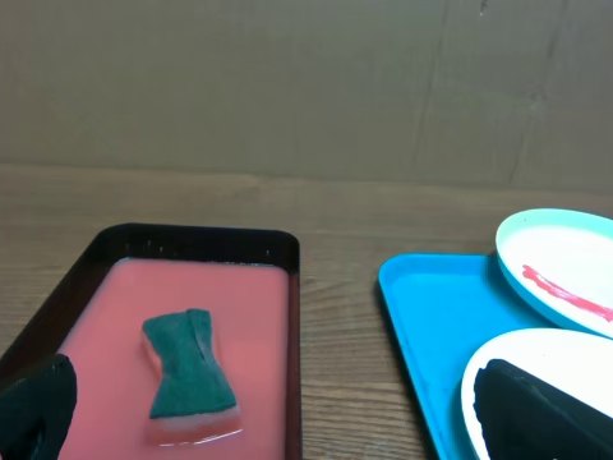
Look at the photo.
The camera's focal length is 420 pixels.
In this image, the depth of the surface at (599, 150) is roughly 0.606 m.
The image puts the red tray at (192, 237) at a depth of 0.392 m.
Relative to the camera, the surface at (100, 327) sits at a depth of 0.318 m.
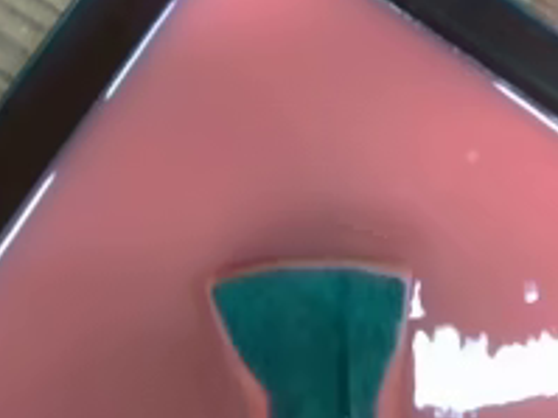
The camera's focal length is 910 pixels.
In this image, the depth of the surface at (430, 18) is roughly 0.260 m.
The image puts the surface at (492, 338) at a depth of 0.257 m.
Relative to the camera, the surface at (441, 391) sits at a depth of 0.256 m.
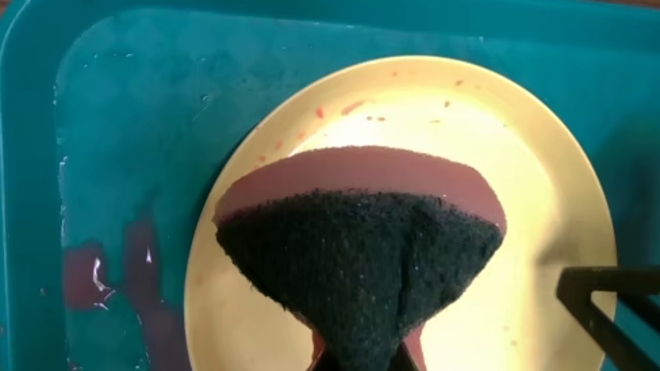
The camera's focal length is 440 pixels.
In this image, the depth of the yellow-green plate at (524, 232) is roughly 0.199 m.
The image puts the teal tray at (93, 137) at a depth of 0.166 m.
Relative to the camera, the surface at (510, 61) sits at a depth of 0.205 m.
